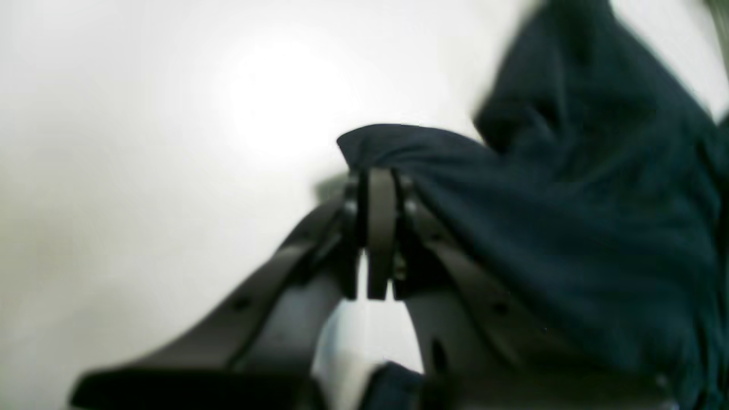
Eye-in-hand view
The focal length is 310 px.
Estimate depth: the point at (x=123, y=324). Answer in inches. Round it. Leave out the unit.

4

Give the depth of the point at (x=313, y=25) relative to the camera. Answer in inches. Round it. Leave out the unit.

6

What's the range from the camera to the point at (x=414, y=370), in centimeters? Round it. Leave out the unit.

16

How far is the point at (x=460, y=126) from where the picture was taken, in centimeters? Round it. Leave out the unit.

18

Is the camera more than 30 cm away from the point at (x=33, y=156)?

no

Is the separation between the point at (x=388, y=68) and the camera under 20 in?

yes

